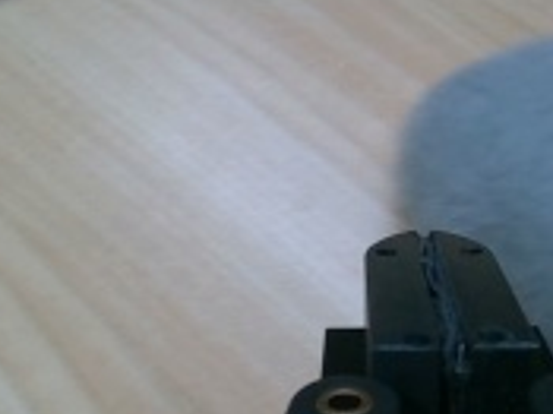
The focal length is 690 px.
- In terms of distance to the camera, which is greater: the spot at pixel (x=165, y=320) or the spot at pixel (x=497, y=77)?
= spot at pixel (x=497, y=77)
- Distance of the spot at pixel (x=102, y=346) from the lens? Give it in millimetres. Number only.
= 178
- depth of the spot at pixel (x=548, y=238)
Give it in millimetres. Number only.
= 183
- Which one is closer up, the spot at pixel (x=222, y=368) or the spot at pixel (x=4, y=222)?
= spot at pixel (x=222, y=368)
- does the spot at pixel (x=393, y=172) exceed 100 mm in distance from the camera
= Yes.
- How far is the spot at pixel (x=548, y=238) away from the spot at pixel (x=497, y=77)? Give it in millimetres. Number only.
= 60
